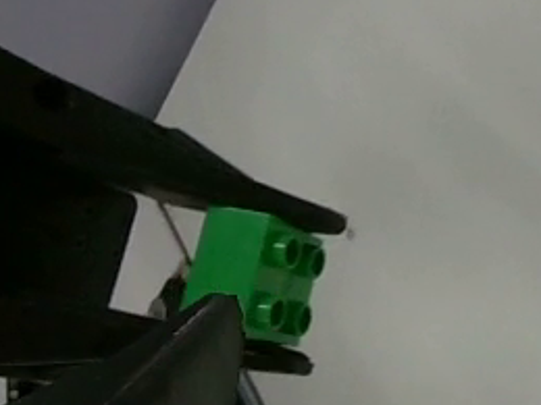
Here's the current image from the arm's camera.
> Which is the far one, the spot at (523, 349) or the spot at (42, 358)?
The spot at (523, 349)
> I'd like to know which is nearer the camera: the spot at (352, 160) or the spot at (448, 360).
The spot at (448, 360)
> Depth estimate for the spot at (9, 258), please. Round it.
24 cm
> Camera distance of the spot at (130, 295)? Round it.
75 cm
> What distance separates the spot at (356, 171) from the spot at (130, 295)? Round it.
30 cm
